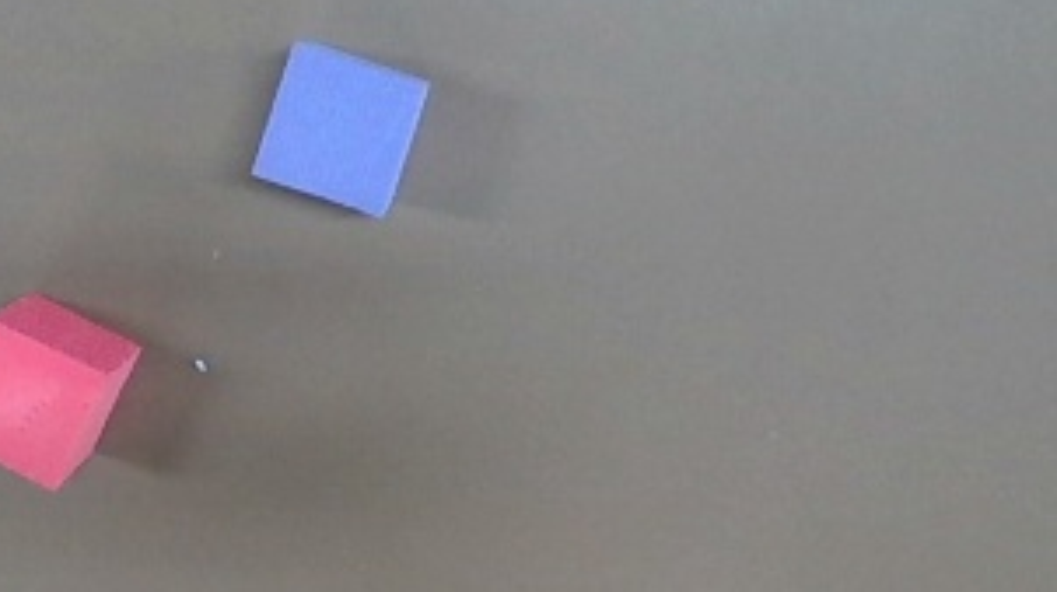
**Question:** Is the violet-looking cube at pixel (341, 117) less or more of a hazard to an arm working on the left side of the view than to one on the right?
**Answer:** More.

**Question:** When pixel columns are numbered from the right, which object has the smaller column index, the red block at pixel (47, 376) or the violet-looking cube at pixel (341, 117)?
**Answer:** The violet-looking cube.

**Question:** Turn the image upside down: which of the red block at pixel (47, 376) or the violet-looking cube at pixel (341, 117) would now appear lower?
**Answer:** The violet-looking cube.

**Question:** Reading the photo right to left like a line of Arabic text, do you come to the red block at pixel (47, 376) after or before the photo's centre?
**Answer:** After.

**Question:** Once the picture is rotated 180 degrees, which would have the smaller top-origin y pixel value, the violet-looking cube at pixel (341, 117) or the red block at pixel (47, 376)?
**Answer:** The red block.

